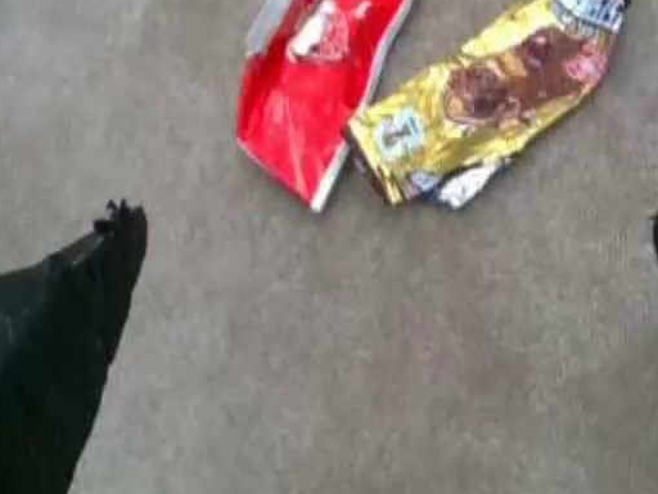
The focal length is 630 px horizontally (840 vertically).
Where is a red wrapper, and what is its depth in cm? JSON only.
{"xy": [319, 63], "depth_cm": 40.8}
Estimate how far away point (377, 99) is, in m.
0.42
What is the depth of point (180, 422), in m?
0.36
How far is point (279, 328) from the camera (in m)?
0.37
